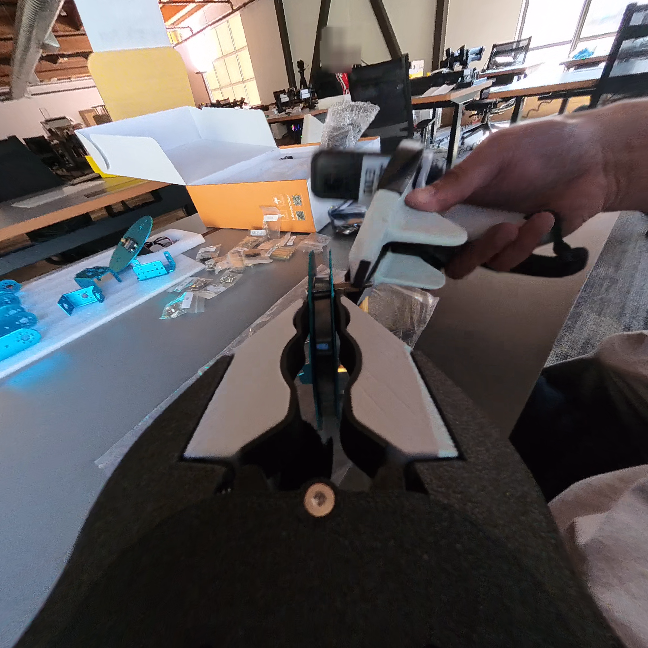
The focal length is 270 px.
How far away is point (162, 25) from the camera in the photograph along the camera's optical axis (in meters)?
0.979

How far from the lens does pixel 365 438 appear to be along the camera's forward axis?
6.9cm

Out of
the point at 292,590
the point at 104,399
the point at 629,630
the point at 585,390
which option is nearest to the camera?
the point at 292,590

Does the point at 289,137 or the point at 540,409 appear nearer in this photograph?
the point at 540,409

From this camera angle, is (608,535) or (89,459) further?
(89,459)

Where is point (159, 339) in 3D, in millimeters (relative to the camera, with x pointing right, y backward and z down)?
(-194, -321, 19)

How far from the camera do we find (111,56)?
911mm

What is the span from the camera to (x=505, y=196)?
0.187 metres

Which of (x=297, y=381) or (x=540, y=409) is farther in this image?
(x=540, y=409)

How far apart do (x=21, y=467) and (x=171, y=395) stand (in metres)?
0.120

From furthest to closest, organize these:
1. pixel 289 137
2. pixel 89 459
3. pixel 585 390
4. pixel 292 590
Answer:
pixel 289 137 > pixel 585 390 > pixel 89 459 > pixel 292 590

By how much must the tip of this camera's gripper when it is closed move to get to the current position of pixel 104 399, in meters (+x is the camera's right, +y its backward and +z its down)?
(-0.213, -0.112, 0.087)

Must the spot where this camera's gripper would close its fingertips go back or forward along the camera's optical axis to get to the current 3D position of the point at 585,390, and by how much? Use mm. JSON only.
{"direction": "forward", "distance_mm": 160}

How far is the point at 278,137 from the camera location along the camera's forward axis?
177.66 inches

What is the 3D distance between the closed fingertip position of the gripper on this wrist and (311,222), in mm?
347

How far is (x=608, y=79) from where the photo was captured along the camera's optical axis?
1360 millimetres

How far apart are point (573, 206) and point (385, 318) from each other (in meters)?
0.164

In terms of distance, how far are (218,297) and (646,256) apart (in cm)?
217.8

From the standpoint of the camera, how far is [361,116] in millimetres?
586

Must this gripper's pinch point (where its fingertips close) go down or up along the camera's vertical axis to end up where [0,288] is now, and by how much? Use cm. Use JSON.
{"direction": "up", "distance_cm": 4.6}

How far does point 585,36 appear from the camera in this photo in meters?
3.781

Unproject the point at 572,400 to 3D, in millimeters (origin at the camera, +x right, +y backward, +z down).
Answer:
(291, -318, 89)

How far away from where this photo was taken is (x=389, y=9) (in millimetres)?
4971

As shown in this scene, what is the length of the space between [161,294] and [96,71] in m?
1.078

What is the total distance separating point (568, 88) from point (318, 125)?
195.9cm

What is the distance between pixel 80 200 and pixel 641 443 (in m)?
1.568

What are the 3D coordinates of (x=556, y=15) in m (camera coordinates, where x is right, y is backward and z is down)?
(3.285, -3.838, -4.358)
